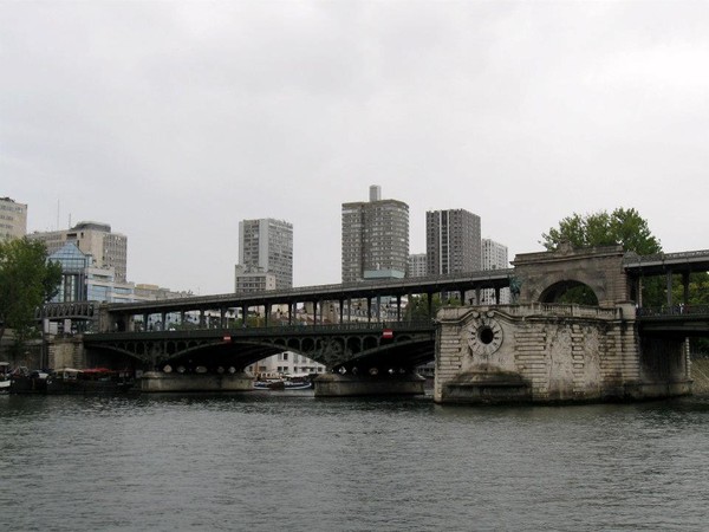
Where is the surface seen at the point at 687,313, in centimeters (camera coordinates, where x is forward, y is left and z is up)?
(7769, -2646, -381)

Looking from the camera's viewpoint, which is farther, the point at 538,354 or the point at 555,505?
the point at 538,354

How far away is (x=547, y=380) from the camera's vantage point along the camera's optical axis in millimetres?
74938

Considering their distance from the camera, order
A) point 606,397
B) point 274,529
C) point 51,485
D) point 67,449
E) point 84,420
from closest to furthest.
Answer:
point 274,529
point 51,485
point 67,449
point 84,420
point 606,397

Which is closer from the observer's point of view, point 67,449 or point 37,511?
point 37,511

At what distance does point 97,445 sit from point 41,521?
827 inches

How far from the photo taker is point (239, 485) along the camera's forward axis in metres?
36.1

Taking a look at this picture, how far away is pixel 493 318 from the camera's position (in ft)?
252

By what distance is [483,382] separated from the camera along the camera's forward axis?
75.8 meters

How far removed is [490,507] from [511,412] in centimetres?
3734

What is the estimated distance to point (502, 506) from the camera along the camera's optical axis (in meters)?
31.3

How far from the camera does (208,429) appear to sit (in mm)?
59531

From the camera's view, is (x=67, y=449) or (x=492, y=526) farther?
(x=67, y=449)

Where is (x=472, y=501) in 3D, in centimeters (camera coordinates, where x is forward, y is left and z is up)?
(3225, -388, -778)

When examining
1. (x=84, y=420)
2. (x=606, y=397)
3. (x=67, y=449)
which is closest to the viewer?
(x=67, y=449)

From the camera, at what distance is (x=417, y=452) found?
4562 cm

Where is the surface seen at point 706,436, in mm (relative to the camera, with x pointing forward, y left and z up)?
(51469, -18523, -8997)

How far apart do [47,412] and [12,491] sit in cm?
4340

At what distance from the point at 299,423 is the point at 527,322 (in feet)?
70.4

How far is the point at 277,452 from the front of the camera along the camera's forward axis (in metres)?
46.5

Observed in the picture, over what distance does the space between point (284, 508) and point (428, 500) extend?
493 cm

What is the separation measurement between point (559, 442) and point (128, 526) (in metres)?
25.7

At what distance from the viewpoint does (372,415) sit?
70812mm
